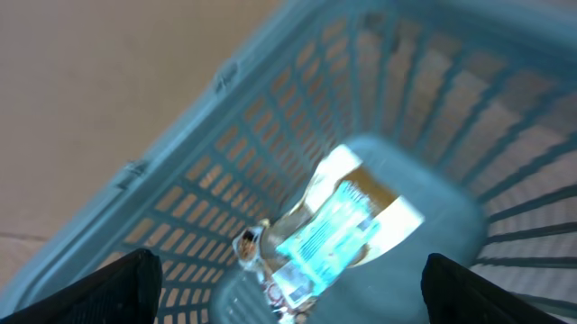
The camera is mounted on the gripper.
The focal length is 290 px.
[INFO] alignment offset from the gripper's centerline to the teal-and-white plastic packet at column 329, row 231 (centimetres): right: 5.2, down: 17.6
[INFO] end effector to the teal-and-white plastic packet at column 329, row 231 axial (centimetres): 23.2
